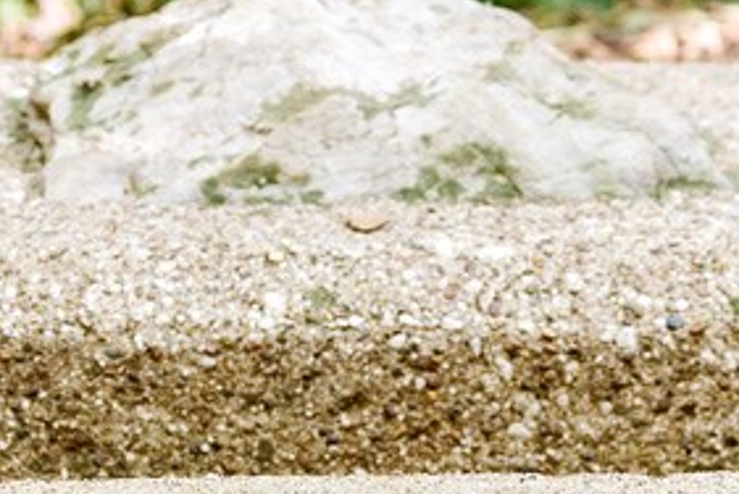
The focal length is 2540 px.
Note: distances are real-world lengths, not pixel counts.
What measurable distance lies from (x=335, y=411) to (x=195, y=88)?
694 millimetres

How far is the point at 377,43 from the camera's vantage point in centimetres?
420

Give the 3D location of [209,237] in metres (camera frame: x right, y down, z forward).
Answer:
(-0.24, -0.01, 3.79)

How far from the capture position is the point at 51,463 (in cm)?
370

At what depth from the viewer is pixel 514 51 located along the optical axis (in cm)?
423

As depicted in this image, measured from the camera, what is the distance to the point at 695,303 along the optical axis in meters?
3.69

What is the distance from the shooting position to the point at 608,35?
19.4 ft

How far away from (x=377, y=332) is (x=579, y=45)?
7.51ft

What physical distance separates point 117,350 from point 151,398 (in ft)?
0.29

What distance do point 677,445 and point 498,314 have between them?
1.10 feet

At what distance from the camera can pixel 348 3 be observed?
4293 millimetres

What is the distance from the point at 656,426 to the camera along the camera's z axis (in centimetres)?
371

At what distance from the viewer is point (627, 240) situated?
3.79 metres

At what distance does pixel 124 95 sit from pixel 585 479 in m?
1.37

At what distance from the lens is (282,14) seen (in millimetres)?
4221

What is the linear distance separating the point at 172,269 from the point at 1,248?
0.26m

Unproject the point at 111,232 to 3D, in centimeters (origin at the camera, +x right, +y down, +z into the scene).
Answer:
(-39, -2, 380)

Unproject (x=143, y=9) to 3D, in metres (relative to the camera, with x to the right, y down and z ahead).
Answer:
(-0.50, -0.52, 5.61)
